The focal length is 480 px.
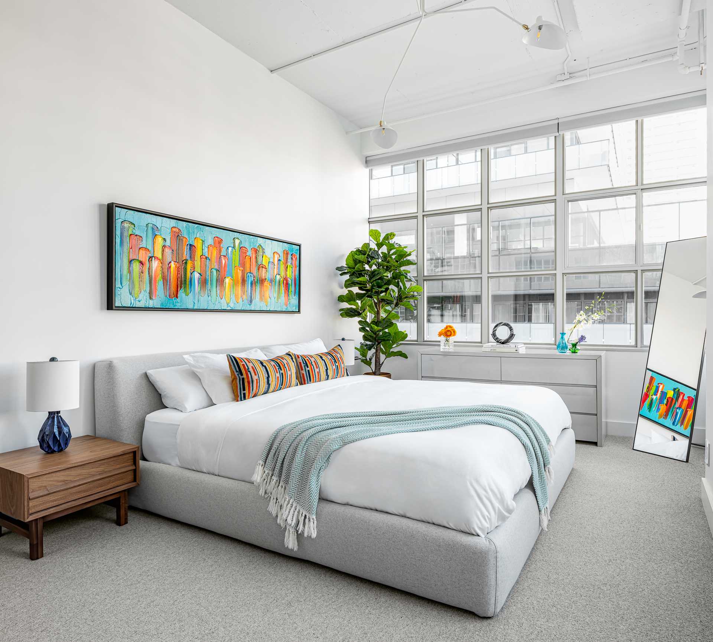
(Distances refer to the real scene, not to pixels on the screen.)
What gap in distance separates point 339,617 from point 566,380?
3.28m

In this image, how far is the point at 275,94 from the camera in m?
4.33

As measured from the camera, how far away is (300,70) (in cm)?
430

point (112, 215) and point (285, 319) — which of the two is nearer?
point (112, 215)

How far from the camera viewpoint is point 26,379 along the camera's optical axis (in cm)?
243

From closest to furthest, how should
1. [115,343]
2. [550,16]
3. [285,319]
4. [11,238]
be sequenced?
[11,238], [115,343], [550,16], [285,319]

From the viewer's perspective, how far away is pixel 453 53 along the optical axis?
403 centimetres

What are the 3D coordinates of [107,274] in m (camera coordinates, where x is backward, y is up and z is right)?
(-2.91, 0.28, -1.50)

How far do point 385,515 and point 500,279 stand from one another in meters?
3.77

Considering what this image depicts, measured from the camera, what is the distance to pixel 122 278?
2.96m

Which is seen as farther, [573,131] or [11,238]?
[573,131]

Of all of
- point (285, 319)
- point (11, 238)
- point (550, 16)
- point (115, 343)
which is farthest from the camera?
point (285, 319)

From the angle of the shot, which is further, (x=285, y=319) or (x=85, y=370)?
(x=285, y=319)

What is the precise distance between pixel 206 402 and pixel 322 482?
1.22 m

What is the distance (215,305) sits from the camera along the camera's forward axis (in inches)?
143

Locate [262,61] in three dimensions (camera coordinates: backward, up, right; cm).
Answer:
(-412, 222, -80)

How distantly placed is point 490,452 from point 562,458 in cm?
122

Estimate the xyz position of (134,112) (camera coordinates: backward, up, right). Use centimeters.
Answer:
(-310, 134, -143)

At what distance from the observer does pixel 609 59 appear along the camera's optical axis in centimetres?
416

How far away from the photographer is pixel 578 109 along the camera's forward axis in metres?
4.56

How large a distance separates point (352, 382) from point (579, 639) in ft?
7.61

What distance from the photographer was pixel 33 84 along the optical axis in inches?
102

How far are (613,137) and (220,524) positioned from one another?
187 inches
